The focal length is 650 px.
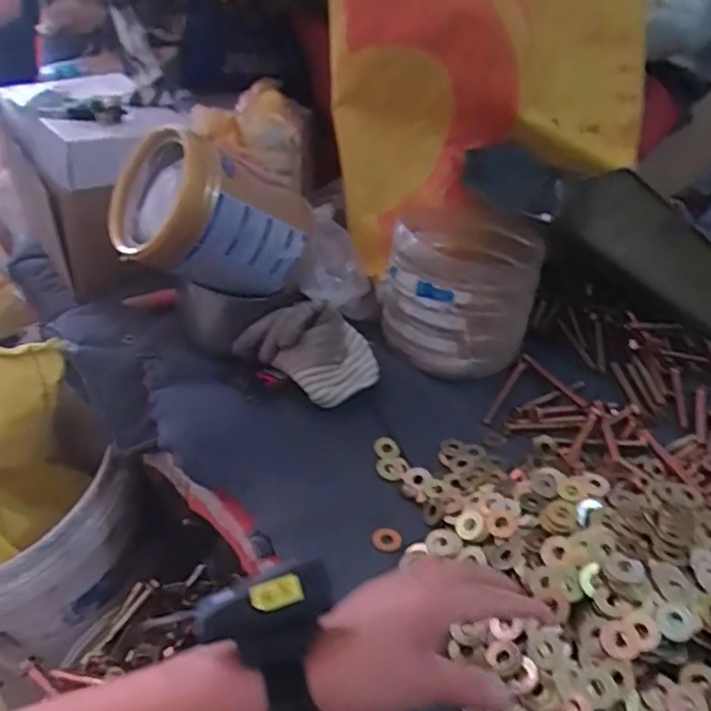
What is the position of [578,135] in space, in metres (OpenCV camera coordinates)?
(0.287, -0.283, 0.835)

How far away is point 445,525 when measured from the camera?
553mm

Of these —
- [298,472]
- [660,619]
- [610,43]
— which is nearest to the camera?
[660,619]

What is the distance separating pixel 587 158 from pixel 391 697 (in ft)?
2.412

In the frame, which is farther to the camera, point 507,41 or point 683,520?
point 507,41

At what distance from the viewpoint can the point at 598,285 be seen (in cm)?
88.0

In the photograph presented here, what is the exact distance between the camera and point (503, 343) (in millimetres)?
703

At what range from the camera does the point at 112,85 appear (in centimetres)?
94.0

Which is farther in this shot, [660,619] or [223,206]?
[223,206]

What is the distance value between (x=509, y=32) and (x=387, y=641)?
669mm

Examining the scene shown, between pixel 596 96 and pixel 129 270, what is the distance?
2.119 feet

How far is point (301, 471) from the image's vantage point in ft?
1.941

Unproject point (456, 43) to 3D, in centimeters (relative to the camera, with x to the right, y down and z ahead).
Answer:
(11.3, -35.0, 73.0)

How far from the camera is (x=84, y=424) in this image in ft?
3.008

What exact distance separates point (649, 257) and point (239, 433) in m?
0.452

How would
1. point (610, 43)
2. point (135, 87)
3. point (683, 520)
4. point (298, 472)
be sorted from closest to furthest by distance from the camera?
1. point (683, 520)
2. point (298, 472)
3. point (610, 43)
4. point (135, 87)

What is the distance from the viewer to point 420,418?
67.7 centimetres

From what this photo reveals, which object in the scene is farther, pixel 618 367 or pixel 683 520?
pixel 618 367

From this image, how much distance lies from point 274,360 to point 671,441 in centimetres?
40.2

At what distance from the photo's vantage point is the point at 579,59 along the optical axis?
79.8 cm

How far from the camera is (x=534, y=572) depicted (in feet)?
1.568

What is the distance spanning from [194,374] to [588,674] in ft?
1.479

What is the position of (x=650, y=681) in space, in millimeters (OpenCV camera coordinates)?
(194, 215, 429)
